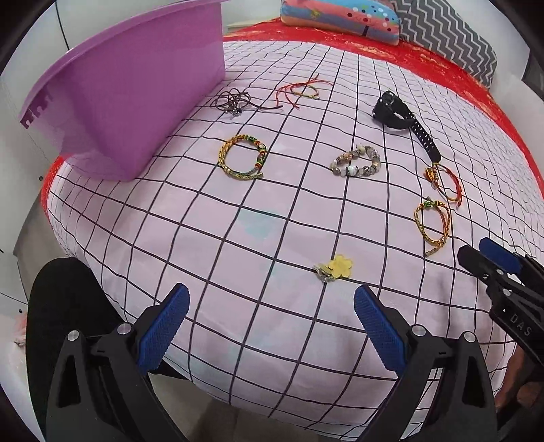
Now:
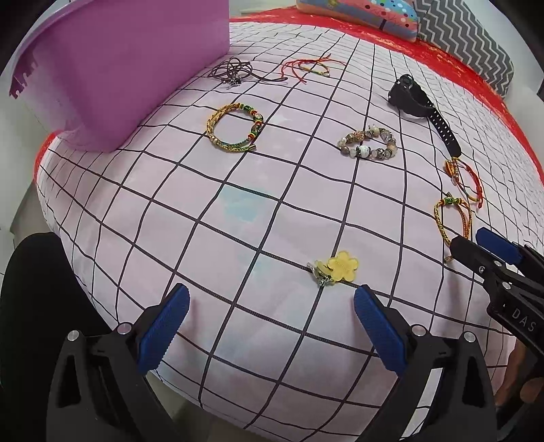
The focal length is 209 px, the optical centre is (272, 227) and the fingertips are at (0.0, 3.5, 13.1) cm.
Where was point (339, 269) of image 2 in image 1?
[338, 269]
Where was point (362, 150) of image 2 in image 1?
[350, 169]
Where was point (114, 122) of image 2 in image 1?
[131, 154]
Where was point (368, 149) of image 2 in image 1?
[355, 169]
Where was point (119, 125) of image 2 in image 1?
[136, 156]
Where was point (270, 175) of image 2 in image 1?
[277, 198]
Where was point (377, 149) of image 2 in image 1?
[364, 167]
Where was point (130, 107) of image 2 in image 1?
[145, 140]
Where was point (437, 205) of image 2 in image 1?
[416, 209]
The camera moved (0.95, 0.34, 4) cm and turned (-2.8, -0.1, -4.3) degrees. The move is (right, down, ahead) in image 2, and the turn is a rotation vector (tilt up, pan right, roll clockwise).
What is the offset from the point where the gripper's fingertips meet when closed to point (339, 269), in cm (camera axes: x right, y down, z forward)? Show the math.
Match in image 1: (338, 269)
Lens distortion: small
Corrected for the turn = (338, 269) rotated by (2.8, 0.1, 4.3) degrees = (335, 263)
Disparity in y = 263 − 269 = -6 px, too small to triangulate
Depth by eye ≈ 12.8 cm
Right of the camera ≈ 4.4 cm
Down from the camera ≈ 2.7 cm
Offset = (right, down, depth) − fingertips = (4.4, 2.7, 12.8) − (0.0, 3.5, 13.1) = (4.4, -0.8, -0.3) cm
Would closing now pinch that exact spot? maybe
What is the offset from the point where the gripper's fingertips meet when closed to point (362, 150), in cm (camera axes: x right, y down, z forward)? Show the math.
Match in image 1: (350, 169)
Lens distortion: too large to triangulate
Depth by eye ≈ 16.6 cm
Right of the camera ≈ 8.1 cm
Down from the camera ≈ -7.0 cm
Offset = (right, down, depth) − fingertips = (8.1, -7.0, 16.6) − (0.0, 3.5, 13.1) = (8.1, -10.5, 3.5) cm
Would closing now pinch that exact spot? no
